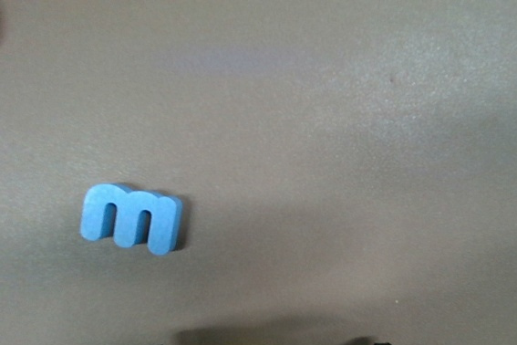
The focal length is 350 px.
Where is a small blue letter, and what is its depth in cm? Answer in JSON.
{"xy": [104, 198], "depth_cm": 14.0}
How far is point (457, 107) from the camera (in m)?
0.142
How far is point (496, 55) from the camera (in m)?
0.139
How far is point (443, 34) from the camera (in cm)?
13.8
